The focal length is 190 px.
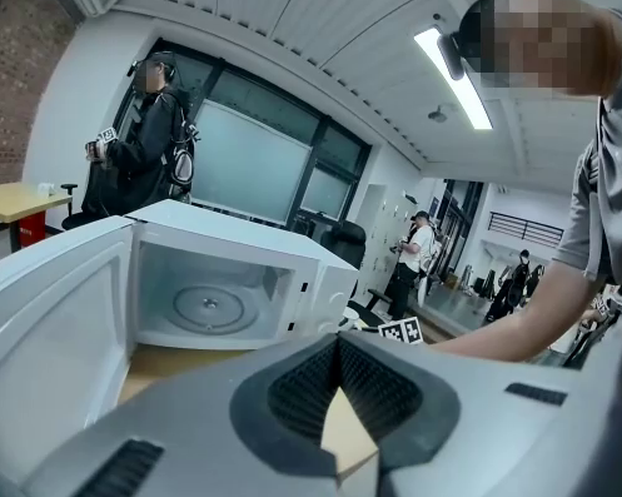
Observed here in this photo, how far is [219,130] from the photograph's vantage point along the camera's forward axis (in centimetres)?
215.0

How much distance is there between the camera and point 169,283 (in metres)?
0.468

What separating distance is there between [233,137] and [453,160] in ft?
12.249

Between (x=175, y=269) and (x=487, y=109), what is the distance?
9.660 ft

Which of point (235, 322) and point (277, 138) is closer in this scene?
point (235, 322)

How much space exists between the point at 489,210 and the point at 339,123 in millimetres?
5603

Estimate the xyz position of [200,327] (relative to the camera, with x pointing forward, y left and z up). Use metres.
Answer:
(0.389, 0.250, -0.176)

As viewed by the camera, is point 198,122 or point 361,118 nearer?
point 198,122

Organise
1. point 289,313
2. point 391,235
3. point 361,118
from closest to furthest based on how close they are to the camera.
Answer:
point 289,313
point 361,118
point 391,235

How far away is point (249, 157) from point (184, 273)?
7.764 feet

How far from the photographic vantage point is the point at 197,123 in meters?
1.994

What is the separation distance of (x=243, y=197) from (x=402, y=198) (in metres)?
2.441

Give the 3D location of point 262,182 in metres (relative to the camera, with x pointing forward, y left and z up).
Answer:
(2.608, 0.712, 0.940)

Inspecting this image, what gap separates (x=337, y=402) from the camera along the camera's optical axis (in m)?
0.351

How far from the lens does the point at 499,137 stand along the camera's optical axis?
4.914 feet

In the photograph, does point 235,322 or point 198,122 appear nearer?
point 235,322

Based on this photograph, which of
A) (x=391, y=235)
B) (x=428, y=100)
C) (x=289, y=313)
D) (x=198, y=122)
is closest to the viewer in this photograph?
(x=289, y=313)

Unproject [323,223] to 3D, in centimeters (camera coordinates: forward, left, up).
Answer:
(320.2, -20.9, 42.9)

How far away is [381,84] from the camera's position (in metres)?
1.782

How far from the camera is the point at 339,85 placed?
209.0cm

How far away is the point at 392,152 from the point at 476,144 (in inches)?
55.55

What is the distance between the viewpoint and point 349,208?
3250 mm

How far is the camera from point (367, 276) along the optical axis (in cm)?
303.3
